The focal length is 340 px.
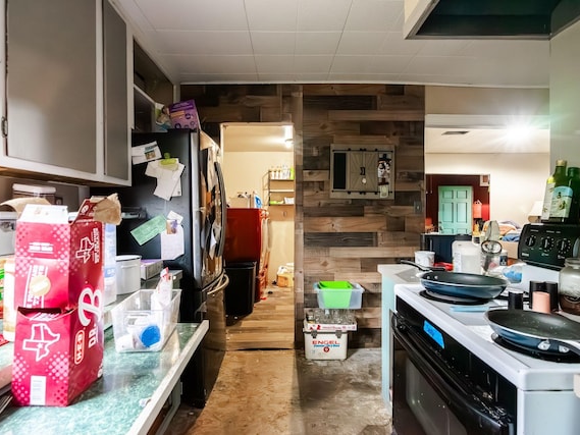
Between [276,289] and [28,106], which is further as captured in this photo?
[276,289]

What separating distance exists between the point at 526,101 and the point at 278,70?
2329 mm

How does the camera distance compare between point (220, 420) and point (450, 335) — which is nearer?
point (450, 335)

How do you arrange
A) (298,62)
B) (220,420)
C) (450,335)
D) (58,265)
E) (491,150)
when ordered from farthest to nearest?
(491,150) → (298,62) → (220,420) → (450,335) → (58,265)

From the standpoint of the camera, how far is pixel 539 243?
4.86 feet

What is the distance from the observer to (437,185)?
22.1ft

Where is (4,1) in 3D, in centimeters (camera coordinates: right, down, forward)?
(-92, -70, 108)

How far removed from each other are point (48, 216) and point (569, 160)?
6.61 feet

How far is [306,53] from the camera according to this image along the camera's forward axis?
8.23ft

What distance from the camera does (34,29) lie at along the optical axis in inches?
47.5

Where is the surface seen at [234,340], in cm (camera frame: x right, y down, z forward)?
(-53, 119, 325)

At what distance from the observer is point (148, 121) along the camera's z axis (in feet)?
8.92

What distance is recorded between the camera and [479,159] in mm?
6717

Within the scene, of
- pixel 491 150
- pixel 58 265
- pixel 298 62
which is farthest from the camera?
pixel 491 150

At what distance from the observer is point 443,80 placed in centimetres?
304

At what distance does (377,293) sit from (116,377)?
2.66 m

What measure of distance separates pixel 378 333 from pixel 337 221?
3.63 ft

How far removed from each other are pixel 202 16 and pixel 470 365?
2.21 m

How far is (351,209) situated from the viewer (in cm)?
311

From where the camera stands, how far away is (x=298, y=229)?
3099 millimetres

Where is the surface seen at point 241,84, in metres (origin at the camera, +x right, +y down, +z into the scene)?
(-0.44, -1.21, 3.05)

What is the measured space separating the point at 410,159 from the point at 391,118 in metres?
0.41

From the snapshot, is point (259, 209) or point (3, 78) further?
point (259, 209)
